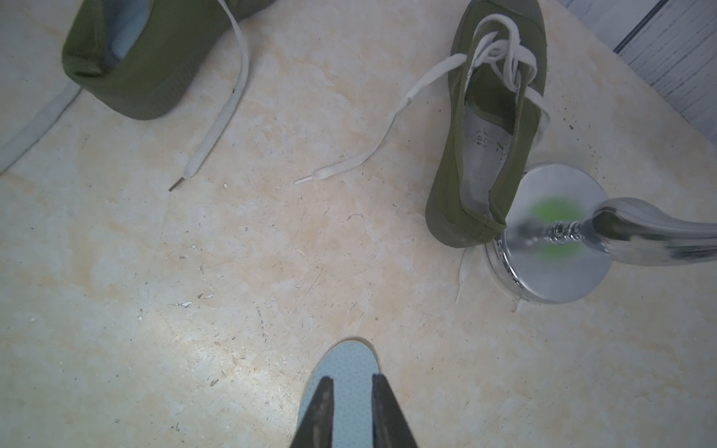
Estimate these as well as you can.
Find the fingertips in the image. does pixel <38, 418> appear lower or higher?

Lower

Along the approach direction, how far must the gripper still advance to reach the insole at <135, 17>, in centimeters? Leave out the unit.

19

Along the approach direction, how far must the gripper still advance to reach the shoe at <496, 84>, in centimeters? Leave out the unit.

21

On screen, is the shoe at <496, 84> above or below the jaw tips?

Above

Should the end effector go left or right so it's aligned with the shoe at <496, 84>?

right

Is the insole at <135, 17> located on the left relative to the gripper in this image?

Yes

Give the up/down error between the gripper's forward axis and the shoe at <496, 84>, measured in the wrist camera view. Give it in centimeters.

up by 10

